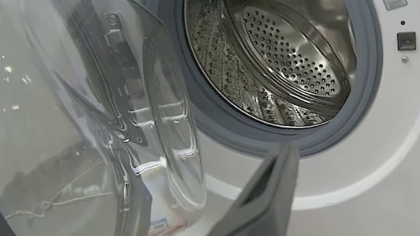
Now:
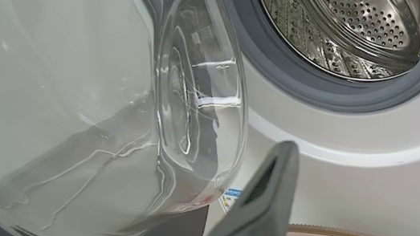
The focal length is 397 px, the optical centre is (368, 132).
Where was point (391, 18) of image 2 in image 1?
[322, 67]
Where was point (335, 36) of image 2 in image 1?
[270, 85]
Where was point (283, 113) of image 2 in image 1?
[214, 161]
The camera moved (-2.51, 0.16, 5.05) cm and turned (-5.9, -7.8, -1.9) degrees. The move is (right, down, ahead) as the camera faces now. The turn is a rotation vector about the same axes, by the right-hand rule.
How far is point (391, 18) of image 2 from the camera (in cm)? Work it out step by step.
In image 1: (322, 67)
Lens distortion: small
Without the rotation = (322, 67) rotated by (5.9, 7.8, 1.9) degrees = (379, 24)
Parallax in x = 379 - 391 = -12 px
Pixels from centre = 379 - 368 = 11 px
Depth = (focal length * move right - pixels from centre * move ahead) / parallax = (397 * (-2.51) - 11 * 5.05) / (-12) = (-996.47 - 55.55) / (-12) = -1052.02 / (-12) = 87.7 cm
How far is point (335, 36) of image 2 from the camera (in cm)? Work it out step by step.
In image 1: (270, 85)
Lens distortion: small
Without the rotation = (270, 85) rotated by (5.9, 7.8, 1.9) degrees = (327, 42)
Parallax in x = 327 - 335 = -8 px, too small to triangulate
Estimated depth ≈ 88.0 cm
